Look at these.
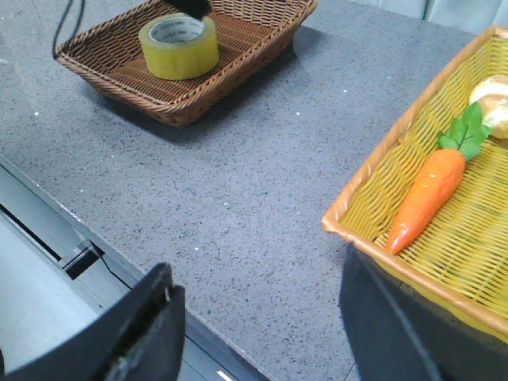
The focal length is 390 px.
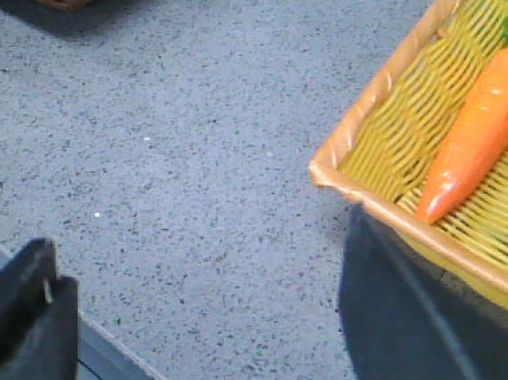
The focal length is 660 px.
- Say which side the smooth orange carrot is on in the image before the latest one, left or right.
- right
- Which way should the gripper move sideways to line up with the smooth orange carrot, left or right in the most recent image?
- right
